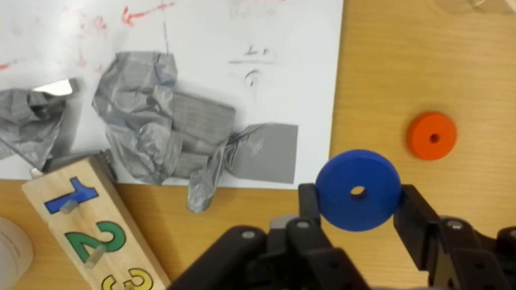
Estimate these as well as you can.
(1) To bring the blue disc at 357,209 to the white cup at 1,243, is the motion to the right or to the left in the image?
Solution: Left.
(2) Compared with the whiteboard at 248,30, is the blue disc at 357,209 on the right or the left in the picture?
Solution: Right.
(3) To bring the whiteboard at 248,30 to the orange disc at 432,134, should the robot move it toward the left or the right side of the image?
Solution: Right.
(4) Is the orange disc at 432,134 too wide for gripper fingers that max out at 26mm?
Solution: Yes.
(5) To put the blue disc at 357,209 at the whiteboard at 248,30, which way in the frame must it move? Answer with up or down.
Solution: Up.
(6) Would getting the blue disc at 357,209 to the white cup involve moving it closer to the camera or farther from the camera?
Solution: Farther.
